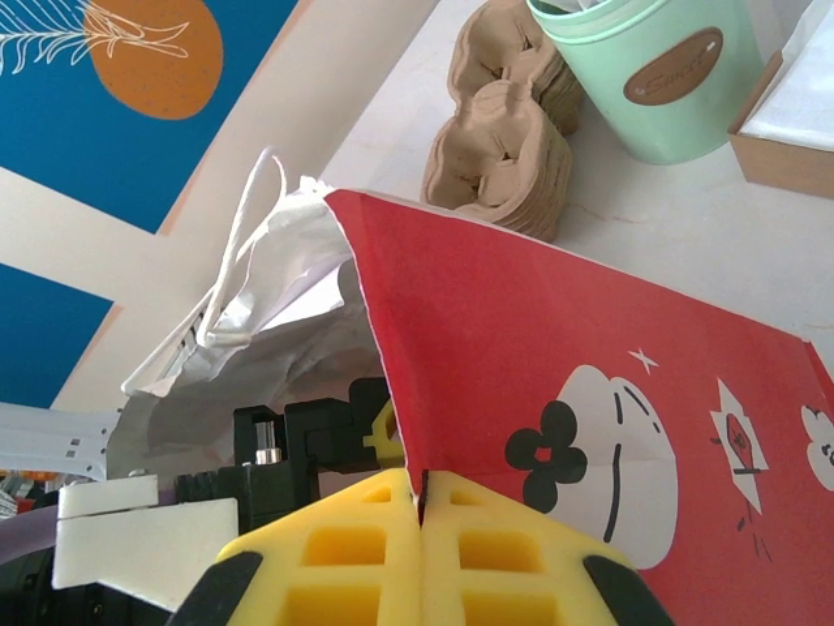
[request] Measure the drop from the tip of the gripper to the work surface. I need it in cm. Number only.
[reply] 27.5
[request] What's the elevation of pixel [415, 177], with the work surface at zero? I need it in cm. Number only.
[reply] 0.0
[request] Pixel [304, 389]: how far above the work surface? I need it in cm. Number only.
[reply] 24.9
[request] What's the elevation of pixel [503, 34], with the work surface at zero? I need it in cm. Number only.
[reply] 7.9
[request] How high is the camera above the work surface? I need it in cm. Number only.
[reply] 35.1
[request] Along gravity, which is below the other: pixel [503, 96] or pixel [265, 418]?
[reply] pixel [503, 96]
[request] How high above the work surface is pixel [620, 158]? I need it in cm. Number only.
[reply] 0.0
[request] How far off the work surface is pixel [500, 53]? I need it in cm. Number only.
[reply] 6.9
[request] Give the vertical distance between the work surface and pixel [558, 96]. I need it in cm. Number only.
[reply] 6.0
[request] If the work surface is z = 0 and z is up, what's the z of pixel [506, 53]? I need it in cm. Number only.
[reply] 6.6
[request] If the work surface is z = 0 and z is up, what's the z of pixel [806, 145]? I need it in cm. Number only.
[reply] 5.0
